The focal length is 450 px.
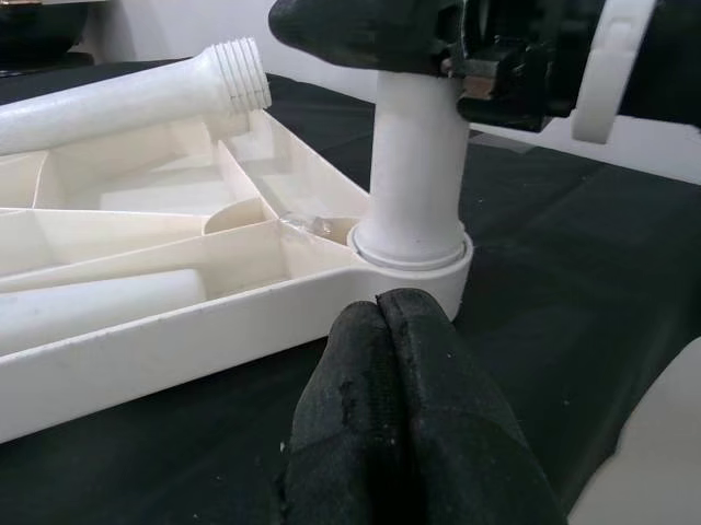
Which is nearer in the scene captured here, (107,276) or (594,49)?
(594,49)

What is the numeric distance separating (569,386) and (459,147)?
0.12m

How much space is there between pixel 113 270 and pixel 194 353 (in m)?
0.06

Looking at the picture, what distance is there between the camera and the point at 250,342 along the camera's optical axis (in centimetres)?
19.5

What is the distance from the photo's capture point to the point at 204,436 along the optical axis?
0.581 ft

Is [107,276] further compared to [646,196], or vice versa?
[646,196]

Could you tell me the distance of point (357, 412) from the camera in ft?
0.20

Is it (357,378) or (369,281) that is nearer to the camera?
(357,378)

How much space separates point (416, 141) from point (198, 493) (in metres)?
0.15

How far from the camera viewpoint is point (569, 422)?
18.9 centimetres

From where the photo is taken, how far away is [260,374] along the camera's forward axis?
20.1cm

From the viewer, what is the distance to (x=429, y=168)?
18.4cm

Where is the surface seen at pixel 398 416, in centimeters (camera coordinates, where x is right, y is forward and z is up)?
(0.6, 6.3, -2.1)

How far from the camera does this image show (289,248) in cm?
23.8

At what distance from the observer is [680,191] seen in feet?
1.24

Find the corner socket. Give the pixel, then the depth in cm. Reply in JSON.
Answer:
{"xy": [412, 257], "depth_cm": 20.3}

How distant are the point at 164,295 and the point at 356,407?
0.533ft

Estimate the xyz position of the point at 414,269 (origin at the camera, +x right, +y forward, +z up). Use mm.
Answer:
(26, 203, -2)
